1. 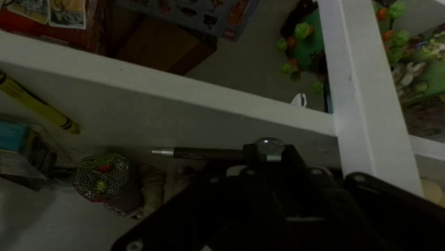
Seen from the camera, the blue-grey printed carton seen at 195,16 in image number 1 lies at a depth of 37.7 cm.
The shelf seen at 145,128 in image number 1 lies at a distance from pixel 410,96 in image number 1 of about 45.0 cm.
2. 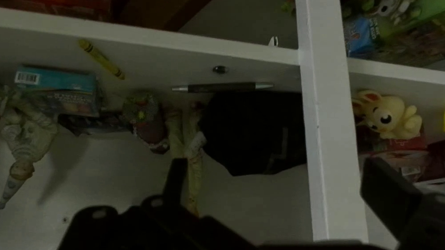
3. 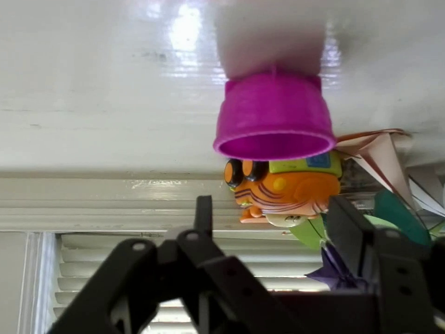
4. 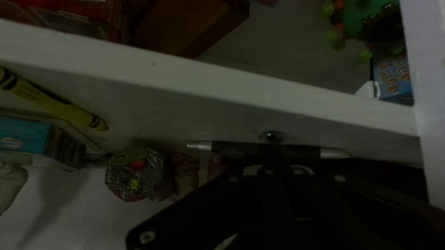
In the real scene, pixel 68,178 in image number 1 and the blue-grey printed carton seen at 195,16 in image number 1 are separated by 28.6 cm, point to point.
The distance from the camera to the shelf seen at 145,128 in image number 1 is 21.5 cm.
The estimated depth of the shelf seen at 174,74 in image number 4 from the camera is 13.2 cm.
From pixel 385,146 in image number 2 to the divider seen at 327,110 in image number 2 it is 28.9 cm.
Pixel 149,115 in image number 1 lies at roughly 19.2 cm from the camera.
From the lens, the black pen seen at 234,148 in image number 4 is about 21.5 cm away.
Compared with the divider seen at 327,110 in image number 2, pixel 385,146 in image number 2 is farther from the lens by 22.7 cm.
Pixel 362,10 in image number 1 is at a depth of 24.4 cm.
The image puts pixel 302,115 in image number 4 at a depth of 14.9 cm.
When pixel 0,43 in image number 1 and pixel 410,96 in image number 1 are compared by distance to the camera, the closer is pixel 0,43 in image number 1.
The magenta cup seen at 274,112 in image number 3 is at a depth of 14.5 cm.
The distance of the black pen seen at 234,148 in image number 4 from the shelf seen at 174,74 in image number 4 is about 10.0 cm.
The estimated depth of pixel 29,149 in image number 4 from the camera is 16.8 cm.
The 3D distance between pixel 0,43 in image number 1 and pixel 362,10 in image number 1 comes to 28.5 cm.
